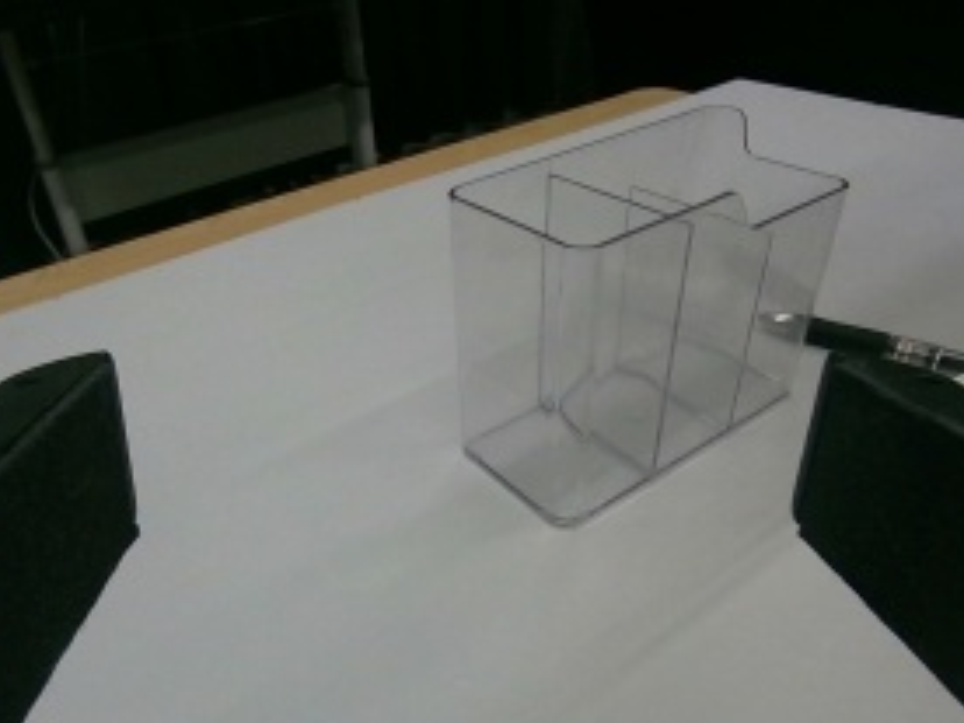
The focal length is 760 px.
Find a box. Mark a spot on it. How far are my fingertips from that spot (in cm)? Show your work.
Where the fingertips would meet: pixel (479, 433), depth ≈ 11.2 cm
Box: pixel (640, 333), depth ≈ 22.6 cm
Ahead = object depth - fingertip depth = 22.6 - 11.2 = 11.4 cm
Right of the fingertips ≈ 5.8 cm
Down from the fingertips ≈ -2.8 cm
Distance = sqrt(ahead^2 + right^2 + down^2) = sqrt(11.4^2 + 5.8^2 + (-2.8)^2) = 13.1 cm
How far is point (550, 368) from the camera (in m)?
0.228
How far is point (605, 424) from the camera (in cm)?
23.9
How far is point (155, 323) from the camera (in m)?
0.400
